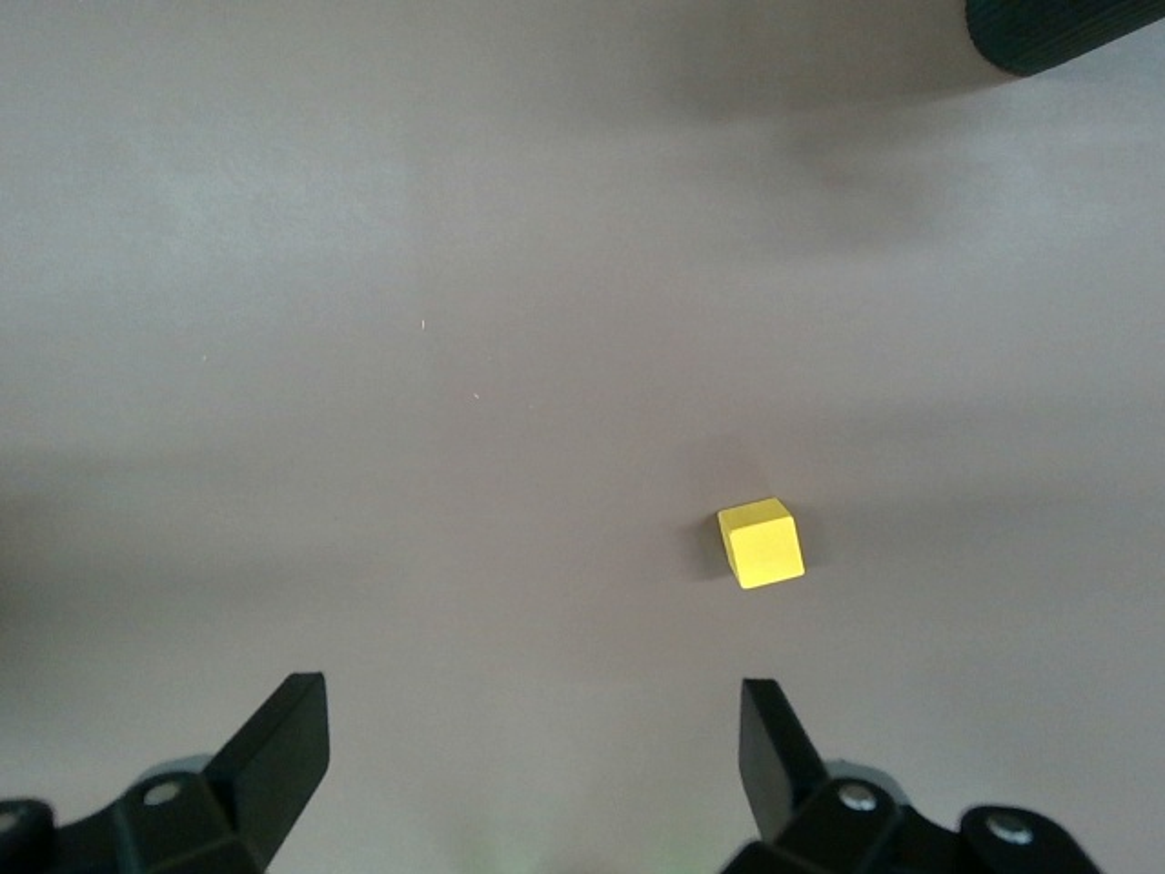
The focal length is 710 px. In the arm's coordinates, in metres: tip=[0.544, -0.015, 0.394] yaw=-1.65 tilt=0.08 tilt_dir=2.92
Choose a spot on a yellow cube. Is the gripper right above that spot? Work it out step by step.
Yellow cube: pixel (758, 532)
Going straight down, the gripper lands at: (573, 417)
Error right in the image ≈ 0.136 m
Error up in the image ≈ -0.081 m
Image right, in the arm's axes = (cos(yaw), sin(yaw)) = (cos(-1.65), sin(-1.65)) = (-0.079, -0.997)
Image up, in the arm's axes = (-sin(yaw), cos(yaw)) = (0.997, -0.079)
Move = error right * image right + error up * image up = 0.136 * (-0.079, -0.997) + (-0.081) * (0.997, -0.079) = (-0.092, -0.129) m
Target = tip + move = (0.544, -0.015) + (-0.092, -0.129) = (0.452, -0.144) m
Length of the move = sqrt((-0.092)^2 + (-0.129)^2) = 0.158 m
Lined up (within 0.02 m)? 0.158 >= 0.02, so no
